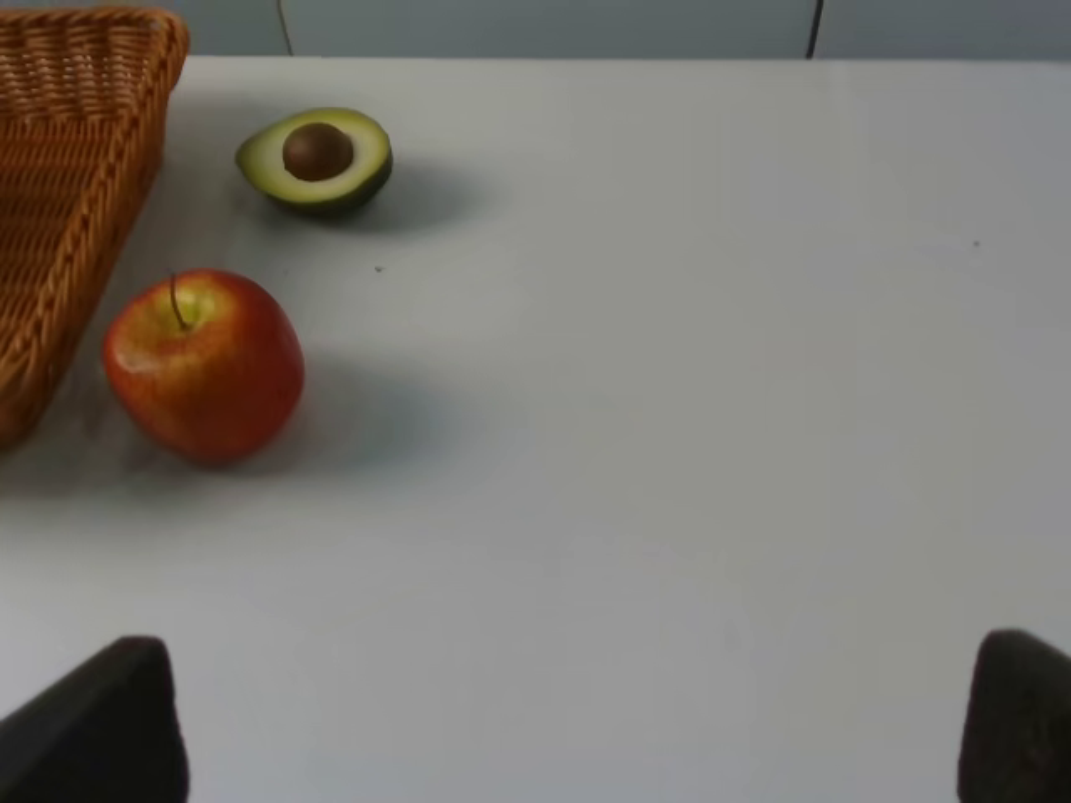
The estimated width of the avocado at (315, 159) is 8.2 cm.
The camera sees the red apple at (206, 367) at a depth of 41.3 cm.
The wicker basket at (67, 186) has a depth from the camera of 56.6 cm.
